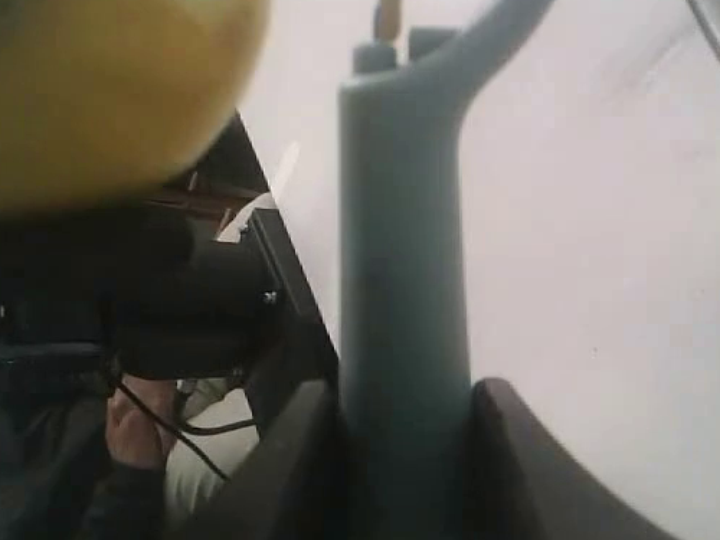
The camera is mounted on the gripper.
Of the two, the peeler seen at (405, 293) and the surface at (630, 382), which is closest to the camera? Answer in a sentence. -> In the depth comparison of the peeler seen at (405, 293) and the surface at (630, 382), the closer one is the peeler seen at (405, 293).
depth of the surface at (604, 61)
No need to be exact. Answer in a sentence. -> From where the picture was taken, the surface at (604, 61) is about 27 cm away.
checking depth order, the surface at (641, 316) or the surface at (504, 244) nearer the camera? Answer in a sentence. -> Comparing how far the surface at (641, 316) and the surface at (504, 244) are from the camera, the nearer is the surface at (641, 316).
